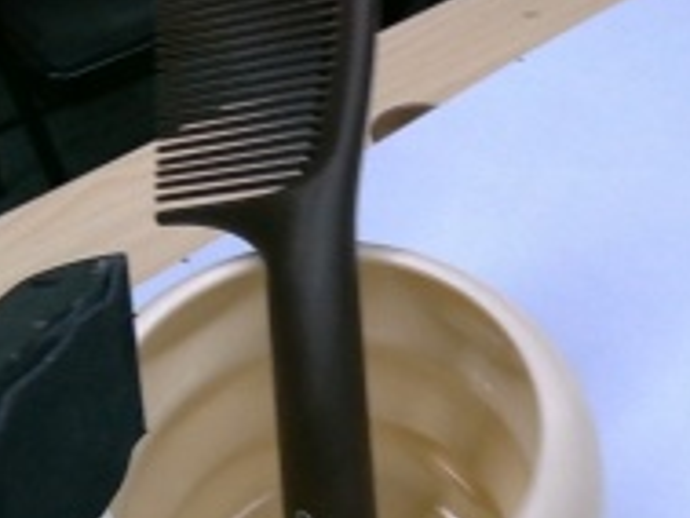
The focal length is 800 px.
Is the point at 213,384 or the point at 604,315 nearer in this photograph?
the point at 213,384

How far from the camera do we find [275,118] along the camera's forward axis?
13.7 centimetres

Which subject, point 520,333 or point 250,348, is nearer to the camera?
point 520,333

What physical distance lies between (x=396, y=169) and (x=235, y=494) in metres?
0.180

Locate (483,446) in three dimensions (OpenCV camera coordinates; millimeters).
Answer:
(33, 45, 184)

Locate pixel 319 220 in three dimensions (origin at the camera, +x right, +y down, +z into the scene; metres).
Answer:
(-0.004, -0.006, 0.133)

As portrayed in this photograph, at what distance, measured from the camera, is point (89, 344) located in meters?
0.087

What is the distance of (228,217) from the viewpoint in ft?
0.457

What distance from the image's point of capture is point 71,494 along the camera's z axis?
0.082 m

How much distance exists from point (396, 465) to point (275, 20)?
123 mm

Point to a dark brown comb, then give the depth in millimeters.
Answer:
[282,187], 134 millimeters

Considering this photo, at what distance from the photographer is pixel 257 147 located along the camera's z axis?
0.452 ft

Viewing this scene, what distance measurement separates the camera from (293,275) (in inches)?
5.28

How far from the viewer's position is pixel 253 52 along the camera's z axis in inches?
5.51

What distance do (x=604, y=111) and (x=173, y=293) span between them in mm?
268

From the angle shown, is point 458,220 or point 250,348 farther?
point 458,220

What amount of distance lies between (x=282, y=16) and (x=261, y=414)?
3.76 inches

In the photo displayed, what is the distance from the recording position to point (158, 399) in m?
0.169
